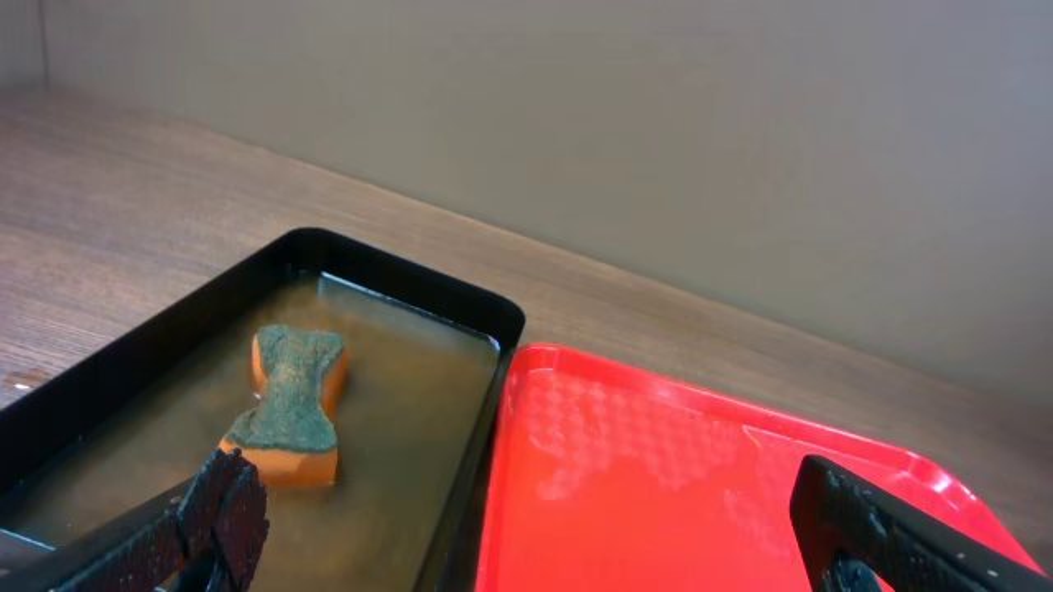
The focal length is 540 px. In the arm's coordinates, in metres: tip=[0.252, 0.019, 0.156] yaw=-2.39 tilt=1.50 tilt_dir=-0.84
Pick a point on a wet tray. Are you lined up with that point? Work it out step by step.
Wet tray: pixel (115, 430)
Where the gripper would land if lowered vertically: below the picture
Error right in the picture ≈ -0.153 m
Error up in the picture ≈ 0.121 m
Picture right, in the arm's axes = (cos(yaw), sin(yaw)) = (cos(-2.39), sin(-2.39)) = (-0.731, -0.683)
Picture up, in the arm's axes = (-sin(yaw), cos(yaw)) = (0.683, -0.731)
Move = error right × picture right + error up × picture up = -0.153 × (-0.731, -0.683) + 0.121 × (0.683, -0.731) = (0.194, 0.016) m
New position = tip + move = (0.252, 0.019) + (0.194, 0.016) = (0.446, 0.035) m
Length of the move = √(0.194² + 0.016²) = 0.195 m
Lined up (within 0.02 m)? 0.195 ≥ 0.02, so no
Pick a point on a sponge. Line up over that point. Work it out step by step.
Sponge: pixel (283, 433)
Where the gripper would land if lowered vertically: below the picture
Error right in the picture ≈ -0.075 m
Error up in the picture ≈ 0.118 m
Picture right, in the arm's axes = (cos(yaw), sin(yaw)) = (cos(-2.39), sin(-2.39)) = (-0.731, -0.683)
Picture up, in the arm's axes = (-sin(yaw), cos(yaw)) = (0.683, -0.731)
Move = error right × picture right + error up × picture up = -0.075 × (-0.731, -0.683) + 0.118 × (0.683, -0.731) = (0.135, -0.035) m
New position = tip + move = (0.252, 0.019) + (0.135, -0.035) = (0.387, -0.016) m
Length of the move = √(0.135² + (-0.035)²) = 0.139 m
Lined up already (within 0.02 m)? 0.139 ≥ 0.02, so no
